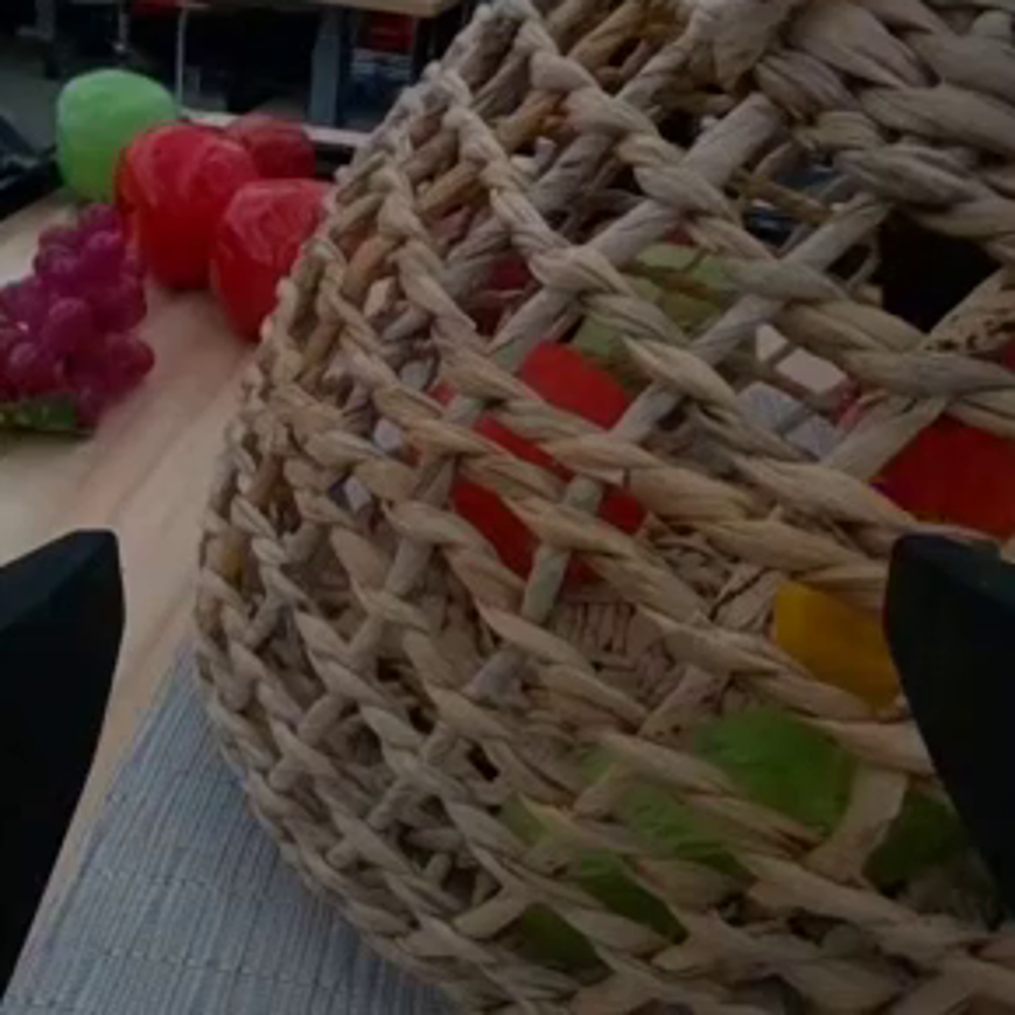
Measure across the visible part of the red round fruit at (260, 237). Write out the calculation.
Physical size ≈ 6.8 cm
Edge pixels: (221, 307), (292, 182)
Size in pixels = √((292 − 221)² + (307 − 182)²) = 144 px
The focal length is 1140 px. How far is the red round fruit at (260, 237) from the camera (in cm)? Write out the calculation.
Distance from the camera = focal length × physical size / size in pixels = 1140 × 6.8 / 144 = 53.8 cm
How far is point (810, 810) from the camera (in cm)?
15.9
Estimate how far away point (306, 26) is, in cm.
239.8
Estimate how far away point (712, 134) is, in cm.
15.1
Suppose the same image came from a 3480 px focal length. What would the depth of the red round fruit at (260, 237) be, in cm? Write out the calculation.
Distance from the camera = focal length × physical size / size in pixels = 3480 × 6.8 / 144 = 164.3 cm
